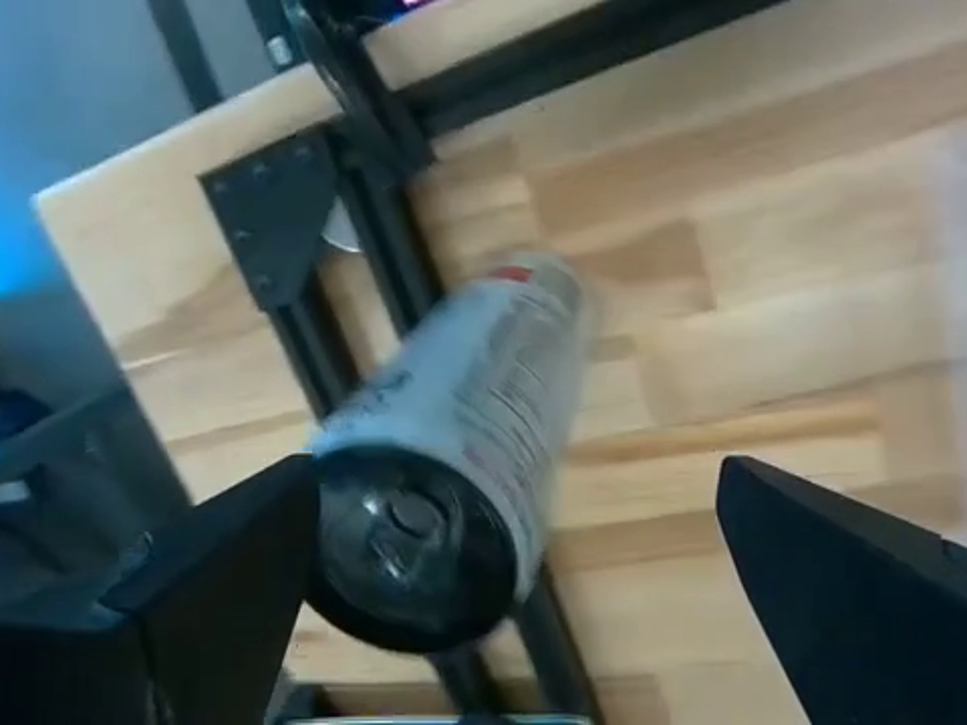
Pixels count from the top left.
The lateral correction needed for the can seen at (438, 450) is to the left.
